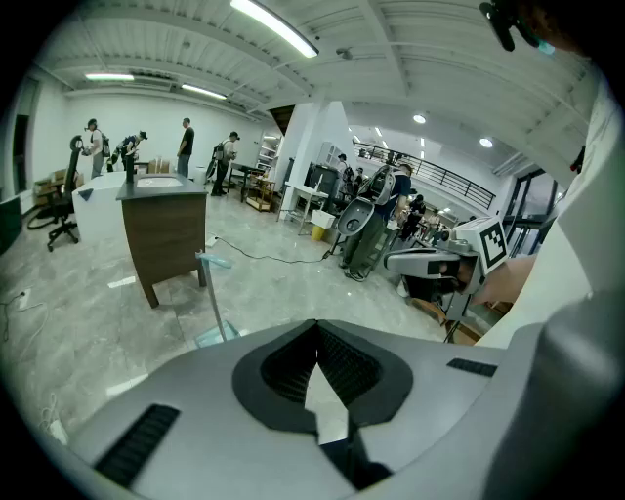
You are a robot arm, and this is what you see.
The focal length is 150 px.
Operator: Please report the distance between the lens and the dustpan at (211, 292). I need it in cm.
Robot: 40.8 cm
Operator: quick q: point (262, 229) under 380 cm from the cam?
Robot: yes
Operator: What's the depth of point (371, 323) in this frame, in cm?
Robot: 122.6 cm
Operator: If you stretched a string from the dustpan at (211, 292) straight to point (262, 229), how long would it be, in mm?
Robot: 1965 mm
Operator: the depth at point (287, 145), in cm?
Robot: 296.1 cm
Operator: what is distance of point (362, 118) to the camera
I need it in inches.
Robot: 149.6 in
